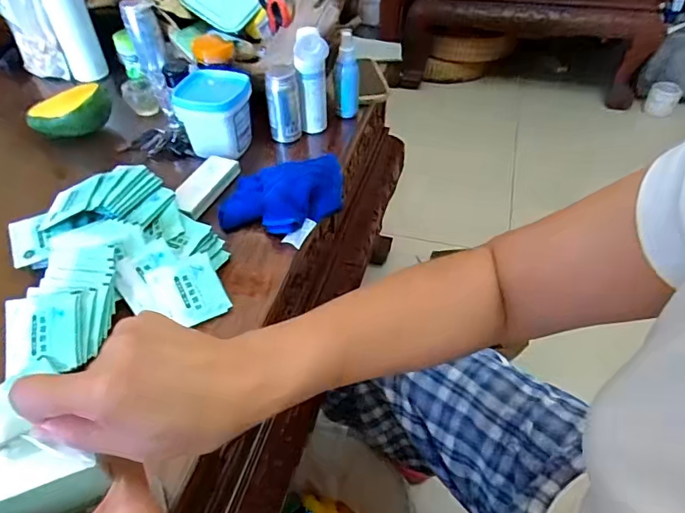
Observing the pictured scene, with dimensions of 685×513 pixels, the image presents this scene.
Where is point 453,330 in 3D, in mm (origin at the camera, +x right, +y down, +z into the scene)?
(78, 53, 339)

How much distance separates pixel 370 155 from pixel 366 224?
14.5 cm

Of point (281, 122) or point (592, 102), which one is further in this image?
point (592, 102)

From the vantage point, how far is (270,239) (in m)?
0.61

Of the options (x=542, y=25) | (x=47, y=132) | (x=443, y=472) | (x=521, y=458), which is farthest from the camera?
(x=542, y=25)

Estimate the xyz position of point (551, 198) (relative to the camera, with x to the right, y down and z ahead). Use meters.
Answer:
(0.906, -0.247, 2.141)

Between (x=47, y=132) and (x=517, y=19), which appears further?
(x=517, y=19)

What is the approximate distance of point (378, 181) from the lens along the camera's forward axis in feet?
3.39

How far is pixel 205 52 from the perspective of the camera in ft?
2.42

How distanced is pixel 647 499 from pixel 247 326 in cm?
39.6

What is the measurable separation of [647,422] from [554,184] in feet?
6.74

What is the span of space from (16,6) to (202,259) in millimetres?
658

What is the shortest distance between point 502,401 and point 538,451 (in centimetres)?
6.4

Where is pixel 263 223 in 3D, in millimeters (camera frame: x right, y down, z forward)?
(-101, -41, 612)

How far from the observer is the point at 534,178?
6.942 ft

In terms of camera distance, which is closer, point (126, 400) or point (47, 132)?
point (126, 400)

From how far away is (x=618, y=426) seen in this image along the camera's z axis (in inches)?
10.59

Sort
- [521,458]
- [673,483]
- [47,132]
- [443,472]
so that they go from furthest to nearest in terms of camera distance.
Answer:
[47,132]
[443,472]
[521,458]
[673,483]

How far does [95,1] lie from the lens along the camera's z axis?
3.284 feet

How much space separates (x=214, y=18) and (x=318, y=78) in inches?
8.74

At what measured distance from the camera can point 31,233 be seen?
0.58m

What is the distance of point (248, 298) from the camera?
55.2 centimetres

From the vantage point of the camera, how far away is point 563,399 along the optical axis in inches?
22.11
